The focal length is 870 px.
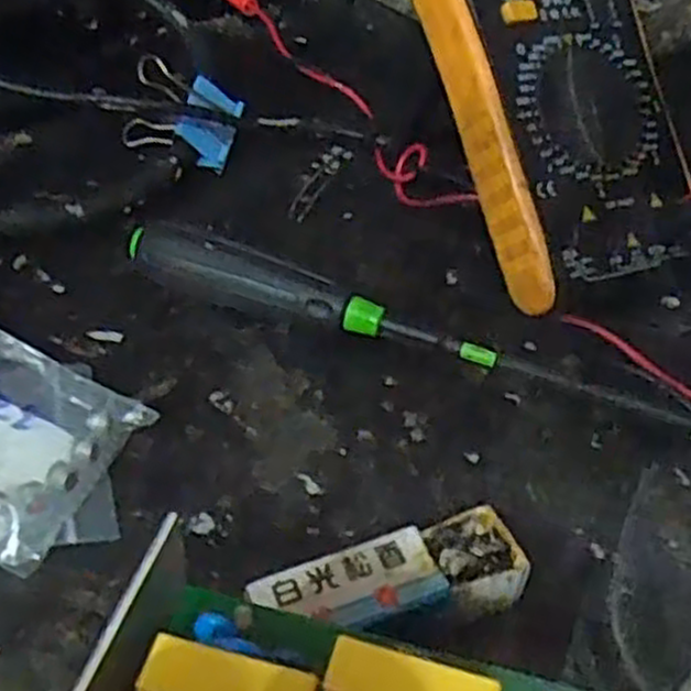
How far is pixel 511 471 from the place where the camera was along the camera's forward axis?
267mm

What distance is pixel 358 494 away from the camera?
259 mm

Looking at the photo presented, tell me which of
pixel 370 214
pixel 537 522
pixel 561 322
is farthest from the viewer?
pixel 370 214

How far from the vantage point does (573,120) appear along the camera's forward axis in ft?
0.99

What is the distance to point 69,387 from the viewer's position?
10.77 inches

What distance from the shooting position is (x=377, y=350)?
0.30 metres

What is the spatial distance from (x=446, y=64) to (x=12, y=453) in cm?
19.5

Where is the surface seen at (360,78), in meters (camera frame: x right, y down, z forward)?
(0.008, -0.148, 0.474)

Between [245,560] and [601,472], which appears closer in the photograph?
[245,560]

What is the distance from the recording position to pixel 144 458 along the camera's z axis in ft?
0.87

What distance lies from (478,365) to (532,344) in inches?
1.12

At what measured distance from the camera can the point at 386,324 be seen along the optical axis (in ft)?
0.97

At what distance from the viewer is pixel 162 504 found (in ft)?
0.83

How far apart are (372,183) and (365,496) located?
170mm

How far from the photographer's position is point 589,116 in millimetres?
306

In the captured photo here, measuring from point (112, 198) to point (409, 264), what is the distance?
0.420ft

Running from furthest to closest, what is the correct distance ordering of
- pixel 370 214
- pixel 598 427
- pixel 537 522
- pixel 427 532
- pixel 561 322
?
pixel 370 214 → pixel 561 322 → pixel 598 427 → pixel 537 522 → pixel 427 532

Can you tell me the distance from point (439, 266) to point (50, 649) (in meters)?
0.19

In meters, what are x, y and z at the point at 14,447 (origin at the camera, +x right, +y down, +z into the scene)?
(-0.097, 0.030, 0.256)

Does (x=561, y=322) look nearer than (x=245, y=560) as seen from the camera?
No

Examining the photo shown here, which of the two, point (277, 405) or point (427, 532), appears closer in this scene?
point (427, 532)

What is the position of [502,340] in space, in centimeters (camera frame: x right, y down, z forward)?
(5.6, -0.2, 31.1)

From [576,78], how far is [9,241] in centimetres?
22.6
